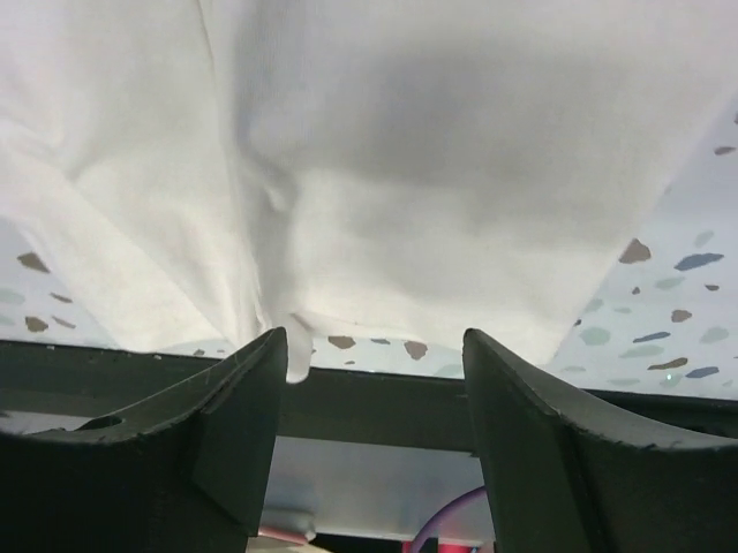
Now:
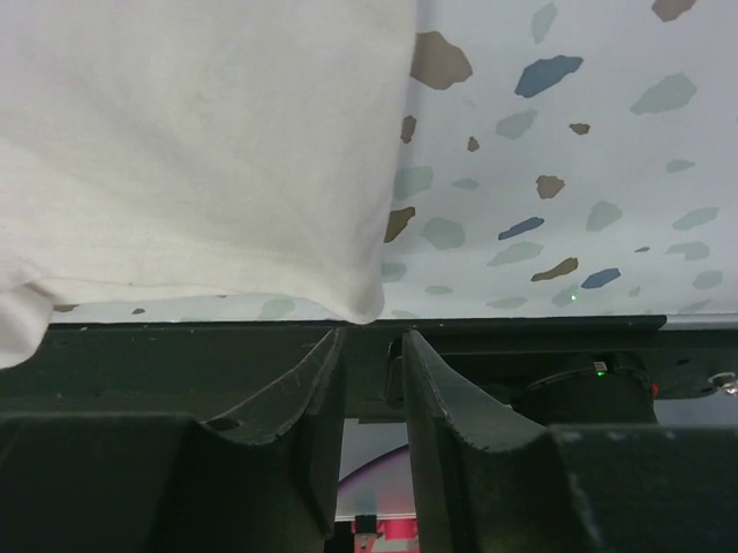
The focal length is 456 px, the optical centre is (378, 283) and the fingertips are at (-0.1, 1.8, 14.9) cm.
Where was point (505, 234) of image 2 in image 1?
[639, 340]
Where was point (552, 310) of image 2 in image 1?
[658, 389]
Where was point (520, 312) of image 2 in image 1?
[631, 388]
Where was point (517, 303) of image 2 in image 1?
[631, 382]
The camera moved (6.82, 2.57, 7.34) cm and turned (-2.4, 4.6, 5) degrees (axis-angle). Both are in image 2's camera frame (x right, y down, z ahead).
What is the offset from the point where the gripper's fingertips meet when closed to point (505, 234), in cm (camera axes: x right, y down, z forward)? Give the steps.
Same point in image 1: (639, 340)
Lens distortion: small
Corrected for the turn = (639, 340) rotated by (2.4, -4.6, -5) degrees = (595, 298)
Disparity in x = 595 − 505 = 90 px
Pixels from centre = 595 − 378 = 217 px
Depth = (focal length × move right − pixels from centre × move ahead) ÷ disparity = (456 × 6.82 − 217 × 7.34) ÷ 90 = (3109.92 − 1592.78) ÷ 90 = 1517.14 ÷ 90 = 16.9 cm
Right of the camera = (x − centre x) × depth ÷ focal length = (505 − 378) × 16.9 ÷ 456 = 4.7 cm
Down from the camera = (y − centre y) × depth ÷ focal length = (234 − 283) × 16.9 ÷ 456 = -1.8 cm
From the fingertips = (right, down, depth) − fingertips = (4.7, -1.8, 16.9) − (-0.1, 1.8, 14.9) = (4.8, -3.6, 2.0) cm
Is that point where the fingertips would close? no
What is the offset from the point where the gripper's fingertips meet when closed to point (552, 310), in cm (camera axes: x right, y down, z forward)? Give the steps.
Same point in image 1: (658, 389)
Lens distortion: small
Corrected for the turn = (658, 389) rotated by (2.4, -4.6, -5) degrees = (615, 343)
Disparity in x = 615 − 552 = 63 px
Pixels from centre = 615 − 378 = 237 px
Depth = (focal length × move right − pixels from centre × move ahead) ÷ disparity = (456 × 6.82 − 237 × 7.34) ÷ 63 = (3109.92 − 1739.58) ÷ 63 = 1370.34 ÷ 63 = 21.8 cm
Right of the camera = (x − centre x) × depth ÷ focal length = (552 − 378) × 21.8 ÷ 456 = 8.3 cm
Down from the camera = (y − centre y) × depth ÷ focal length = (310 − 283) × 21.8 ÷ 456 = 1.3 cm
From the fingertips = (right, down, depth) − fingertips = (8.3, 1.3, 21.8) − (-0.1, 1.8, 14.9) = (8.4, -0.5, 6.9) cm
Is that point where the fingertips would close? no
